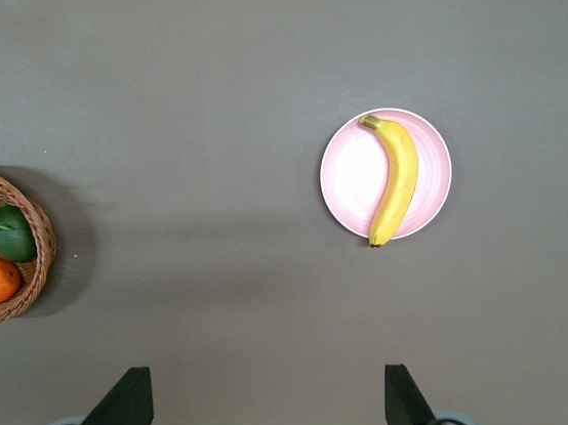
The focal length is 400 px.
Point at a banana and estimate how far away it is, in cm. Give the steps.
Pixel: (396, 139)
Edge pixels: (386, 120), (396, 230)
Size in pixels = √((396 − 386)² + (230 − 120)²) = 110 px
Real size ≈ 16.0 cm
Distance from the camera = focal length × real size ÷ size in pixels = 400 × 16.0 ÷ 110 = 58.2 cm
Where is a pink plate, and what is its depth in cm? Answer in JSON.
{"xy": [355, 162], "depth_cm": 60.9}
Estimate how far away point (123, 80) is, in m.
0.603
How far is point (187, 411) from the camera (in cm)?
69.2
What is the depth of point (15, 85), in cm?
60.6
